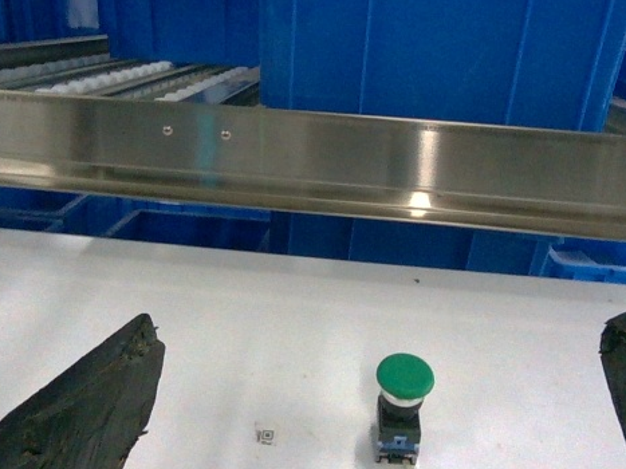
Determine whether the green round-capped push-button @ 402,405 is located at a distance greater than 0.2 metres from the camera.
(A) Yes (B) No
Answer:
(A) Yes
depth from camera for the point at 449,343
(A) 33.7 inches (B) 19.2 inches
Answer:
(B) 19.2 inches
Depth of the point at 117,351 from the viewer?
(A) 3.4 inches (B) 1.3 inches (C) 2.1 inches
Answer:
(A) 3.4 inches
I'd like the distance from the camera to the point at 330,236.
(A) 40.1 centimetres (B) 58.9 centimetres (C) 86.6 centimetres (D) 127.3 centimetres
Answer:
(C) 86.6 centimetres
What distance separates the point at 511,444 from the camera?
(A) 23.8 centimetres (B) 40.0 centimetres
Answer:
(B) 40.0 centimetres
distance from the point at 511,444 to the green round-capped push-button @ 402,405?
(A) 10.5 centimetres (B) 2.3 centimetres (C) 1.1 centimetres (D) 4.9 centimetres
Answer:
(A) 10.5 centimetres
